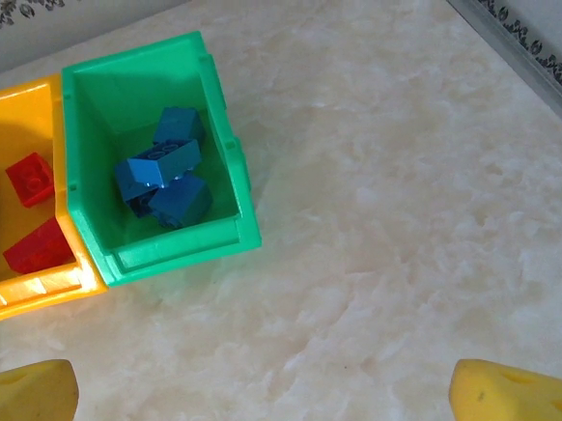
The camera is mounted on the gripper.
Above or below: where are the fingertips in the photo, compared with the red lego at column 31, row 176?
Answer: below
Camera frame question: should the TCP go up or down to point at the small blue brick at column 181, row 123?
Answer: up
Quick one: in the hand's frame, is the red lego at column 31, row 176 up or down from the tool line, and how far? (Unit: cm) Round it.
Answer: 3 cm down
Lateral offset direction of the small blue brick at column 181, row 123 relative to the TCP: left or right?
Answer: left
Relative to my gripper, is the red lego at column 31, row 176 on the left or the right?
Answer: left
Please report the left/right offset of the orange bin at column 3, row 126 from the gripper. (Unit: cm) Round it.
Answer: 23 cm left
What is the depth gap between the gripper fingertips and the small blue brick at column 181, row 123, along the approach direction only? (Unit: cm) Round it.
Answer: 27 cm
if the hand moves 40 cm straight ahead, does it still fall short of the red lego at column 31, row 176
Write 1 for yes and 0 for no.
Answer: 0
